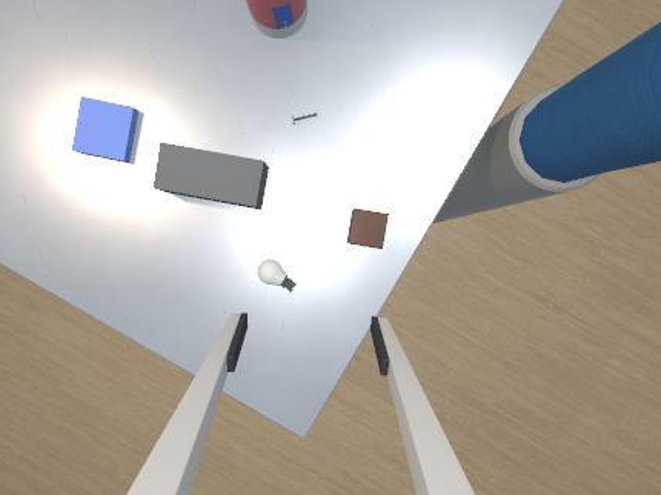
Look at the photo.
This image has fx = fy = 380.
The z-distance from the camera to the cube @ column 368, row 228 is thirty-two centimetres.
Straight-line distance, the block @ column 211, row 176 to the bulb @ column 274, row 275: ten centimetres.
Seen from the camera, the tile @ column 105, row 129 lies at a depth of thirty-four centimetres.
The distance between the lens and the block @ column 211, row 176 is thirty-two centimetres.
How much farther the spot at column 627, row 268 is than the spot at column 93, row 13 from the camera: seventy-three centimetres.
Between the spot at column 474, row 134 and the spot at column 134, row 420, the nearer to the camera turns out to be the spot at column 474, row 134.
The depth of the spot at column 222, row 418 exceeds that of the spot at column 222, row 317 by seventy-three centimetres.
